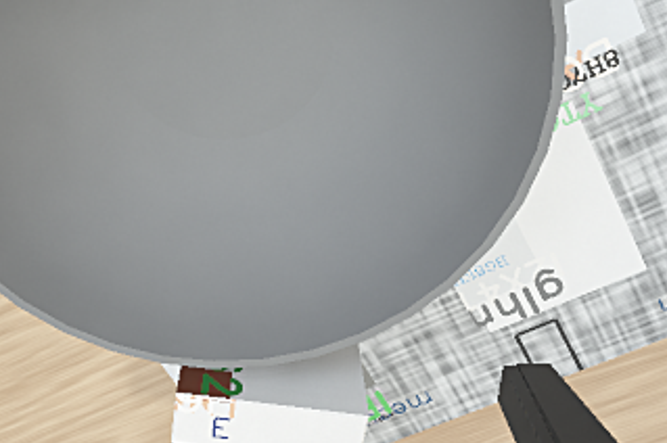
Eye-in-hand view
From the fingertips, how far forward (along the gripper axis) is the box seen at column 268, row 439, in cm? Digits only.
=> 11.5
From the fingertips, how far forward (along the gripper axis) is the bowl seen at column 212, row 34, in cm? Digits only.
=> 17.3
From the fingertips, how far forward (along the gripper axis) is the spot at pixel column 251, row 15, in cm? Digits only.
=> 17.2
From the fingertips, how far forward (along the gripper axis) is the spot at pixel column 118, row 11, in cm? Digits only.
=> 17.4
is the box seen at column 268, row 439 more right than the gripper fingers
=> yes
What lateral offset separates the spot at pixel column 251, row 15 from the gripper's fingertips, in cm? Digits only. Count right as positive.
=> +1.2
